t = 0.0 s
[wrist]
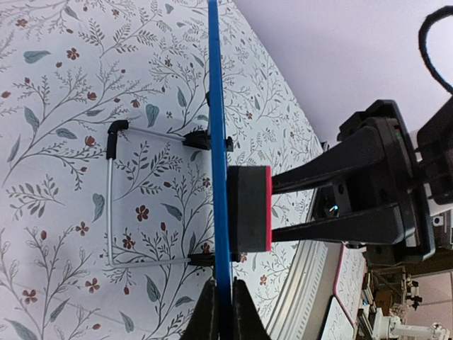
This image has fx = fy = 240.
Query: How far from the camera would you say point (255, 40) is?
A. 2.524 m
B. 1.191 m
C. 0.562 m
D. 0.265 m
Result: C
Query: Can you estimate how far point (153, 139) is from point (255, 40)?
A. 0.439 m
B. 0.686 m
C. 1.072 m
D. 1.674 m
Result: A
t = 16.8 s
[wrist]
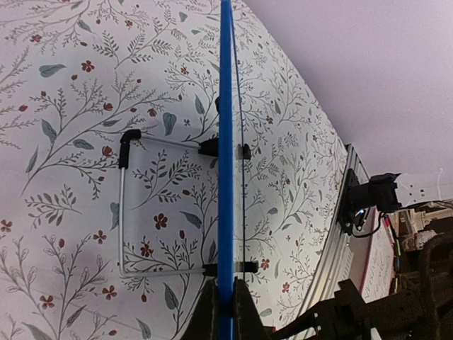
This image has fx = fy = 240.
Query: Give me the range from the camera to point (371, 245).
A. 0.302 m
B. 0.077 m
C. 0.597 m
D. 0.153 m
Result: C
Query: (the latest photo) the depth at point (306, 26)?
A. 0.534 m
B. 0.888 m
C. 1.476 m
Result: A
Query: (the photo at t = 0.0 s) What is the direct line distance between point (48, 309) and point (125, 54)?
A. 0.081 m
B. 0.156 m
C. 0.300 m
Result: C
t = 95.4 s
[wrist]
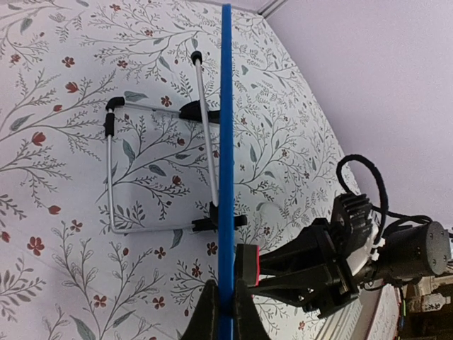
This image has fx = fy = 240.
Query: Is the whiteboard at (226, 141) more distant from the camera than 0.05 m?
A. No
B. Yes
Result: B
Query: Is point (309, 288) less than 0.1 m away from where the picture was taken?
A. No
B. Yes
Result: A
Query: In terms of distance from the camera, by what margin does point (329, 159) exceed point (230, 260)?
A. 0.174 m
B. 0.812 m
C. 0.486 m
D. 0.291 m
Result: C
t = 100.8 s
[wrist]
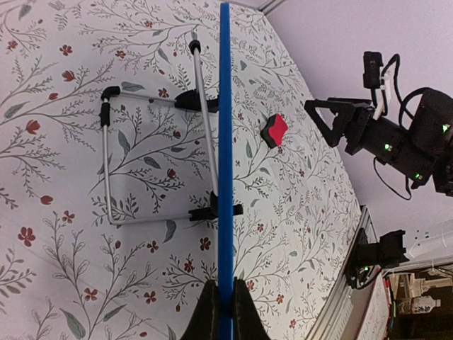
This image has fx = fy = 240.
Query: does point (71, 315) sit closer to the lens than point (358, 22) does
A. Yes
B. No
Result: A
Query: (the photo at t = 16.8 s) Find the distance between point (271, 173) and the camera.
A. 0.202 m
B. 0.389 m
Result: B
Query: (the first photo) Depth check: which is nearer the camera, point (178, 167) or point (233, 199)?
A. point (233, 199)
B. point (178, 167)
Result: A
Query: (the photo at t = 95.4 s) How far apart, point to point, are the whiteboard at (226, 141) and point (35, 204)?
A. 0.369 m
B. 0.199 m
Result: B
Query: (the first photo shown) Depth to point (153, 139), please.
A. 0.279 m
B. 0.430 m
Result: A
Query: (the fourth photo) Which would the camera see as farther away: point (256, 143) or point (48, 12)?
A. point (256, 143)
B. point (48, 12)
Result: A
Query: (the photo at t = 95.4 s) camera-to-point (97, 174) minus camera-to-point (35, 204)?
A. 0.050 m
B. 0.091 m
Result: A
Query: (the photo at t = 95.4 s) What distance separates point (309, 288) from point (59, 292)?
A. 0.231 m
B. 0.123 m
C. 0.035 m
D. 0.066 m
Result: A
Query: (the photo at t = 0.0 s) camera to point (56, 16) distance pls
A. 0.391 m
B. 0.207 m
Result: B
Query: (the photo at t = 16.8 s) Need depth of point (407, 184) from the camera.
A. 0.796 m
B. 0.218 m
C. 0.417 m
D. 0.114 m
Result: C
